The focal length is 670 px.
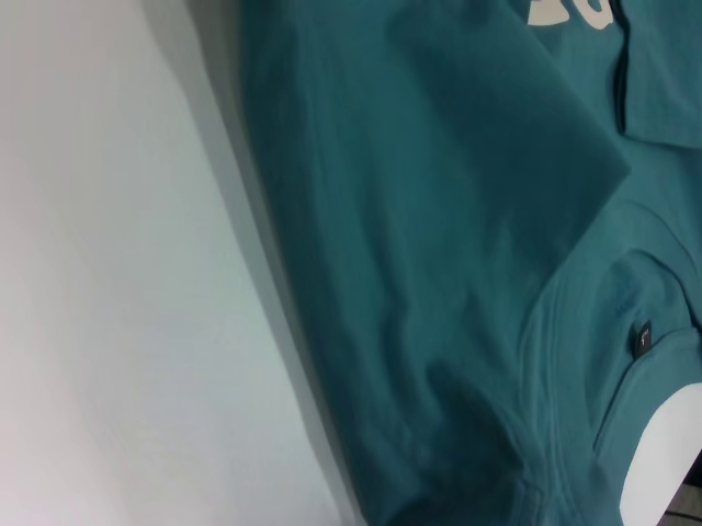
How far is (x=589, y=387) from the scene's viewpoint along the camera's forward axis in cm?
28.3

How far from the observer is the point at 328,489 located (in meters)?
0.186

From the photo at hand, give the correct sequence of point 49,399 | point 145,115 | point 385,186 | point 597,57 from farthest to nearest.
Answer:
point 597,57
point 385,186
point 145,115
point 49,399

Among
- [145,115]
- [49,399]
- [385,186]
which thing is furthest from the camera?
[385,186]

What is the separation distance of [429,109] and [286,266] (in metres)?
0.079

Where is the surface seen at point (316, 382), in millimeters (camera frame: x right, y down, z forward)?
(-8, 32, 187)

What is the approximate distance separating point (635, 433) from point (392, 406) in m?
0.164

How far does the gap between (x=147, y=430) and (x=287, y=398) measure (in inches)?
1.60

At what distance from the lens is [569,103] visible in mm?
232

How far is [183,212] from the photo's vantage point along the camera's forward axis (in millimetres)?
165

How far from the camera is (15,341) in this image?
0.441 ft

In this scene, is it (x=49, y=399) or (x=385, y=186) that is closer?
(x=49, y=399)

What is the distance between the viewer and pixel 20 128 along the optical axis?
140 mm

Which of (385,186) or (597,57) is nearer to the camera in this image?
(385,186)

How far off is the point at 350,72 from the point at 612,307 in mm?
177

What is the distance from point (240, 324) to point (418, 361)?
0.062 m

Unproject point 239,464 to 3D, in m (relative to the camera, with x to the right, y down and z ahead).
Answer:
(-0.026, 0.049, 0.166)

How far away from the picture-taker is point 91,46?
15.4 cm

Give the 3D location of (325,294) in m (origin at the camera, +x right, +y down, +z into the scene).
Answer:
(-0.005, 0.007, 0.186)

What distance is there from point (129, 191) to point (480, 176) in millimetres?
122

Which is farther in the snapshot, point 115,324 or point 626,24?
point 626,24

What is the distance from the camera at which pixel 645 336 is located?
0.322 m

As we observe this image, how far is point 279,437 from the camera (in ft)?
0.576
